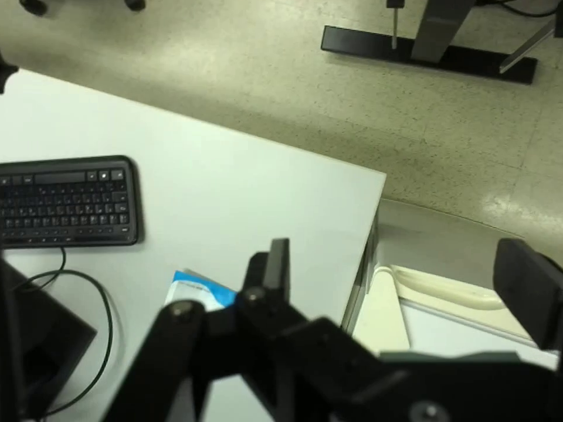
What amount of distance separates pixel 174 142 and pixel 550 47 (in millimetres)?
1238

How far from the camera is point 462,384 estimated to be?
0.09m

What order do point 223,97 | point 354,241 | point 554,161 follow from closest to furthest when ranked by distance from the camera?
1. point 354,241
2. point 554,161
3. point 223,97

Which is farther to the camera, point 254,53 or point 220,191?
point 254,53

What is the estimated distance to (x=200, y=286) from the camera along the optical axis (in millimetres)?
775

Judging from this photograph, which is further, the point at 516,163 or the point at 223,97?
the point at 223,97

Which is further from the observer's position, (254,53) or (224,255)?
(254,53)

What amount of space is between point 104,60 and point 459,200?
4.626ft

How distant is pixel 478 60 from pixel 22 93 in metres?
1.22

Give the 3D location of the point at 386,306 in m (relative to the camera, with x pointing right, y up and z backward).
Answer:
(0.141, -0.128, -0.567)

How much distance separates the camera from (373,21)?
143.2 cm

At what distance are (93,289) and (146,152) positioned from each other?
0.29m

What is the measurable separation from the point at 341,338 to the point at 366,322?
512 mm

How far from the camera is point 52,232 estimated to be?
82.1cm

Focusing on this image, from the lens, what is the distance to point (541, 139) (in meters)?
1.35

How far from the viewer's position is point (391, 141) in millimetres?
1465

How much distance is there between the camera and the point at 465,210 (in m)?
1.43

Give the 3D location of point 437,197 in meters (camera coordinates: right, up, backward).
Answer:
(0.537, 0.048, -1.449)

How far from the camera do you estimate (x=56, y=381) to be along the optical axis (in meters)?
0.85

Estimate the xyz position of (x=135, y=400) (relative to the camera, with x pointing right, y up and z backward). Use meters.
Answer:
(-0.028, -0.036, -0.084)

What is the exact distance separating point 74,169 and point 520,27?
1.34 meters

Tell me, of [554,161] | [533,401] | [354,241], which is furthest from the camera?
[554,161]

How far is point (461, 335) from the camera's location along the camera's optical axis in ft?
1.79
